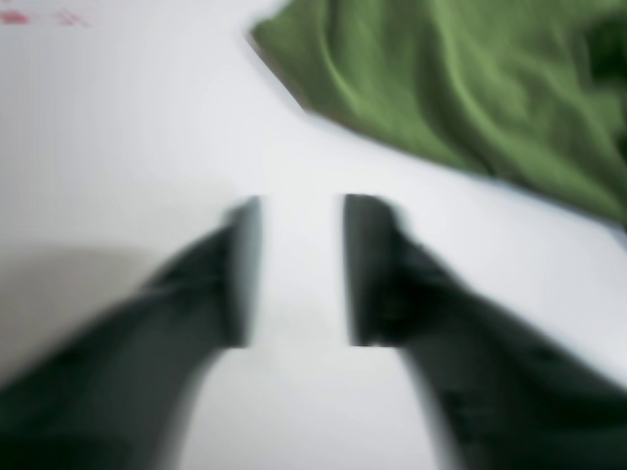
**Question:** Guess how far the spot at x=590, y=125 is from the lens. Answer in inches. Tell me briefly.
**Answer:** Maybe 8.8 inches.

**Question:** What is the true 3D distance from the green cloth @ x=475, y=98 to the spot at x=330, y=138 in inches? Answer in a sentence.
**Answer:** They're about 3.9 inches apart.

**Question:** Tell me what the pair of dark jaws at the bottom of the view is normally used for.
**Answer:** They are normally used for gripping and picking up objects.

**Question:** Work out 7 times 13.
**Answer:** 91

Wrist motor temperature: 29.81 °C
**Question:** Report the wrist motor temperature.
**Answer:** 29.81 °C

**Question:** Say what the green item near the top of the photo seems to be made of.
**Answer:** It seems to be made of soft woven fabric.

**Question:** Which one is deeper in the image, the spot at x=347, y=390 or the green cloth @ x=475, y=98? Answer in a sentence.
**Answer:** My answer is the green cloth @ x=475, y=98.

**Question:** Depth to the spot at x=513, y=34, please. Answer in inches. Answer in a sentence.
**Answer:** That's 10.0 inches.

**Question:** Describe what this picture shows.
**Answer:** A blurry pair of dark gripper fingers points toward a wrinkled green cloth on a white surface, with some small red marks at the top left.

